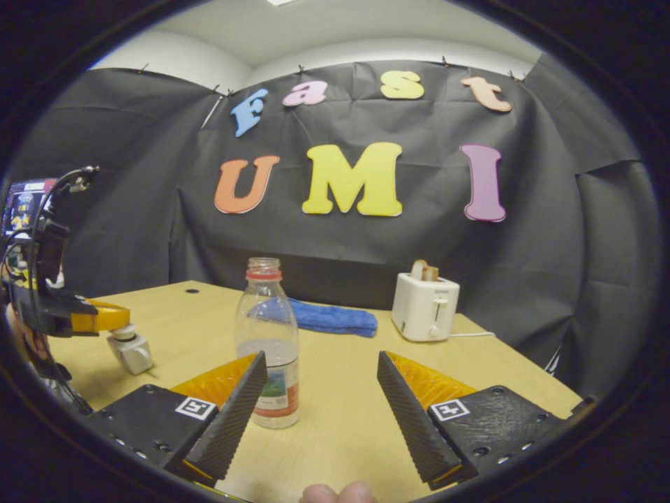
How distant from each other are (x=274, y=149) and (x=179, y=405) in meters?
1.030

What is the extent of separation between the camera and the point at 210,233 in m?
0.862

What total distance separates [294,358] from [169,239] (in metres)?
0.968

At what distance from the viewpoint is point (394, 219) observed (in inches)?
29.67

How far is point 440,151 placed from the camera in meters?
0.701

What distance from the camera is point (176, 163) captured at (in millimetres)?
877

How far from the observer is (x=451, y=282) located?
1.739ft

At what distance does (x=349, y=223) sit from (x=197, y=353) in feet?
2.104

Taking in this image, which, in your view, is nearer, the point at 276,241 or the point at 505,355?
the point at 505,355

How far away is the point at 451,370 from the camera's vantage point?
1.134ft

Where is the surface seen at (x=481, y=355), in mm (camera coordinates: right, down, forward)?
(345, 256, 398)

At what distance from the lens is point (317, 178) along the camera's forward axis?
831 millimetres

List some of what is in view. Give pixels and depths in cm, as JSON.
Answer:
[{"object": "bottle", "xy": [267, 335], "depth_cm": 18.2}]

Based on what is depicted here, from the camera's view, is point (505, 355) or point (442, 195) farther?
point (442, 195)

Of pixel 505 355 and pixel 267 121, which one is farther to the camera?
pixel 267 121

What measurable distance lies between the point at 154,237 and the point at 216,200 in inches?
14.31

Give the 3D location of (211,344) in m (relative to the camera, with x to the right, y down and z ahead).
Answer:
(-0.252, 0.209, 0.384)

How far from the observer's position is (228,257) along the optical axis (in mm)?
863
